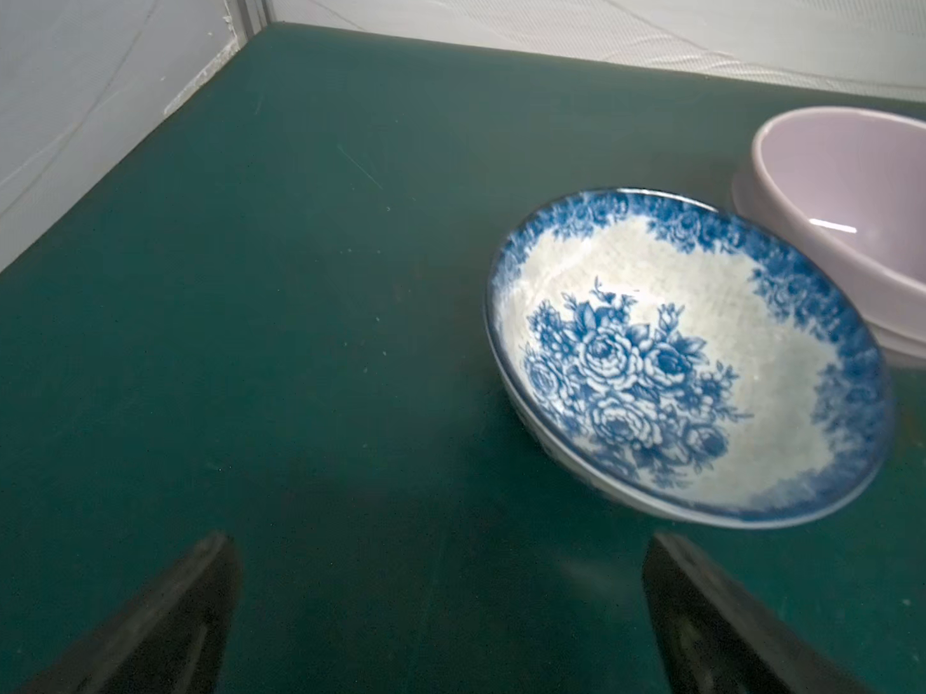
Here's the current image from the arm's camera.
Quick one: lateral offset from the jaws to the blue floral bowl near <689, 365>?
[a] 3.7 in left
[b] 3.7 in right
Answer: b
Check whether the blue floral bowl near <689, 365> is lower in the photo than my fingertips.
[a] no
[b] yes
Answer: a
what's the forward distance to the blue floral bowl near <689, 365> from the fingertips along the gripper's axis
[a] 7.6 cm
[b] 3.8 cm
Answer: a
